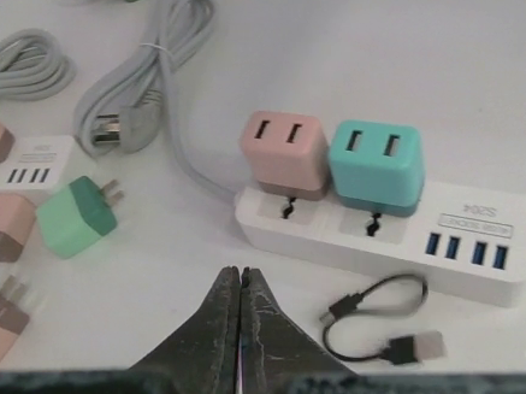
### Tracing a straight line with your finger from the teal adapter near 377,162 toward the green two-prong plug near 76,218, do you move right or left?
Left.

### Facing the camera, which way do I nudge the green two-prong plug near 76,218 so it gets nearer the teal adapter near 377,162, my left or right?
Left.

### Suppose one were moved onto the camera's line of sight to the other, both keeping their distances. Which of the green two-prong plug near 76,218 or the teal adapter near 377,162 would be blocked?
The green two-prong plug.

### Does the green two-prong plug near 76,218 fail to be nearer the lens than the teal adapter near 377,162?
Yes.

